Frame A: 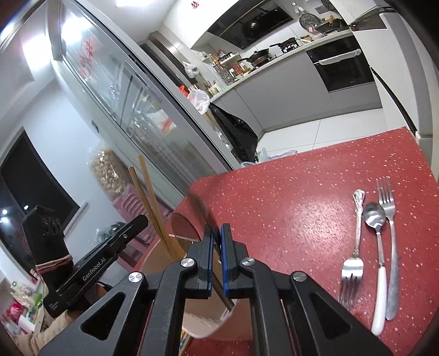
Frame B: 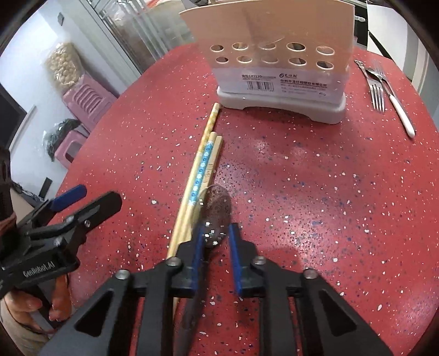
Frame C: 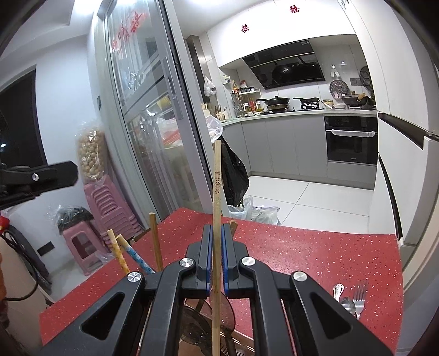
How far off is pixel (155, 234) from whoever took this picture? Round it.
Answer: roughly 0.2 m
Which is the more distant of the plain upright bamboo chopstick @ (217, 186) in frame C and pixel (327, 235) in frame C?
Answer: pixel (327, 235) in frame C
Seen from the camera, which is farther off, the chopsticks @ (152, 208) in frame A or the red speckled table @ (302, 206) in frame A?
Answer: the red speckled table
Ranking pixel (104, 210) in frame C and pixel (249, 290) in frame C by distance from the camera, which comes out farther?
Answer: pixel (104, 210) in frame C
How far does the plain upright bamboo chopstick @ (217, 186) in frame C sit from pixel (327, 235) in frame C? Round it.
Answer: roughly 0.4 m
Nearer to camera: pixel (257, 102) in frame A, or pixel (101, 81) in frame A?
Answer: pixel (101, 81) in frame A
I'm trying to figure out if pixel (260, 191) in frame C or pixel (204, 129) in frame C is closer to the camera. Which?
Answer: pixel (204, 129) in frame C
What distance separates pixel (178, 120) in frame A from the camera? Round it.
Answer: roughly 0.5 m
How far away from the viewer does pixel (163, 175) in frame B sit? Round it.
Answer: roughly 0.2 m
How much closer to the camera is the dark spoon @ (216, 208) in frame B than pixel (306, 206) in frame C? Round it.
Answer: 1.2 m
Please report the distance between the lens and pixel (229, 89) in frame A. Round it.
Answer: roughly 1.9 m
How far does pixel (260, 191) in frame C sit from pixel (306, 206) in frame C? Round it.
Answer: roughly 0.6 m
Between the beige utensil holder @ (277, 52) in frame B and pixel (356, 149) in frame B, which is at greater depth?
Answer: pixel (356, 149) in frame B
